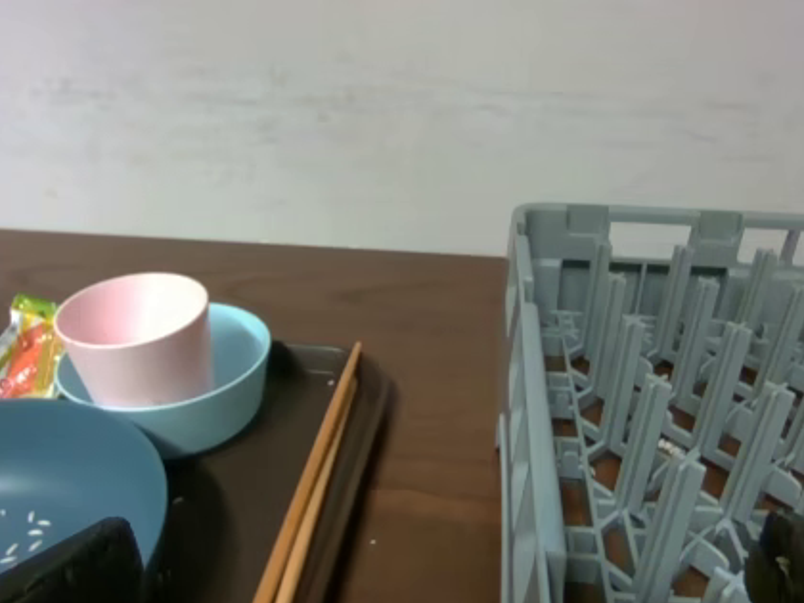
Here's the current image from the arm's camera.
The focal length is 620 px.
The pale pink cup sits 31cm from the gripper's fingertips.
